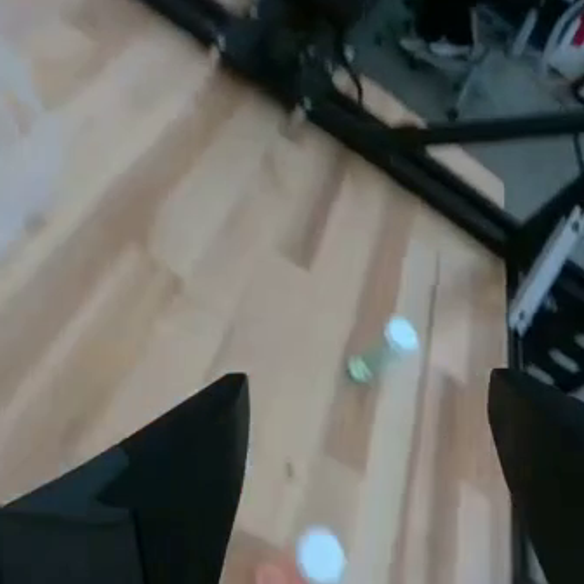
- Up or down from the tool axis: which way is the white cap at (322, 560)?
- down
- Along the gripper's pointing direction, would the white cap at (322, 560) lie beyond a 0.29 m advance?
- no
